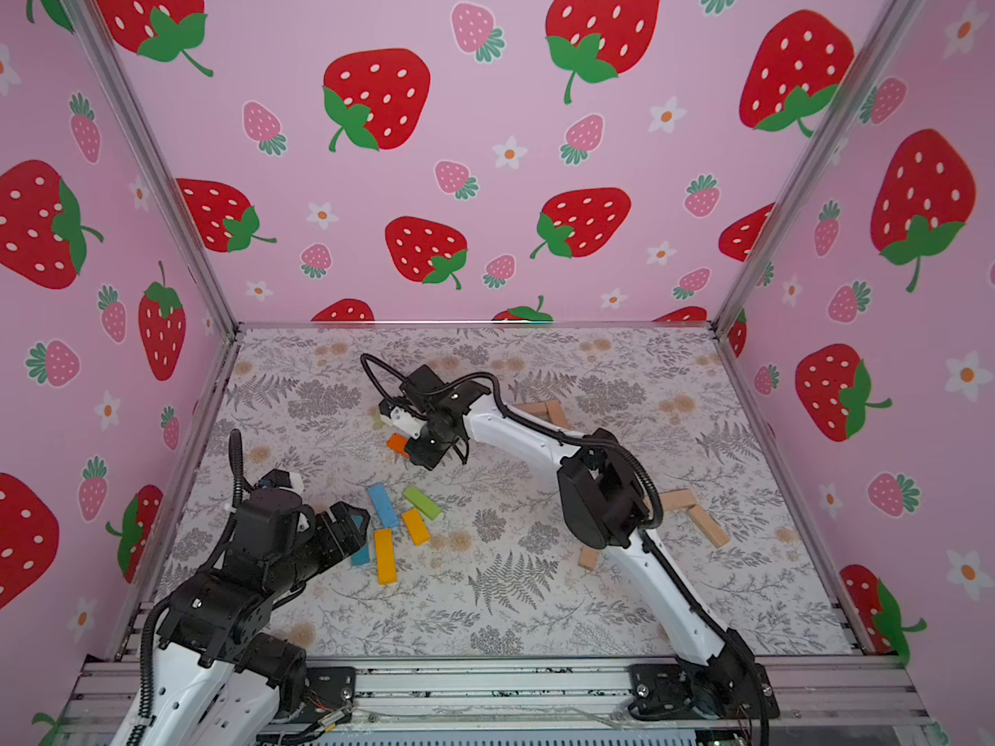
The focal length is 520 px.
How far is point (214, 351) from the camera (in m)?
1.23
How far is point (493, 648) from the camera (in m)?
0.80
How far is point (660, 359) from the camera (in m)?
1.17
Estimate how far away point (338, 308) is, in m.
1.24
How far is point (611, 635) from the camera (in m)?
0.81
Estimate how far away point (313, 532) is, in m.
0.66
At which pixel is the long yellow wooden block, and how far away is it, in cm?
(384, 540), 89.8 cm
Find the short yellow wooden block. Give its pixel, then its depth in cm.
(420, 534), 90.4 cm
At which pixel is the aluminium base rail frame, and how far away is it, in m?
(457, 710), 0.739 m
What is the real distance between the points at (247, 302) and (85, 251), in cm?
42.4
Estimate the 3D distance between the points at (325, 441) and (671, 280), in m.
0.84
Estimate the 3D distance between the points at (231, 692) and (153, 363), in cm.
59.7
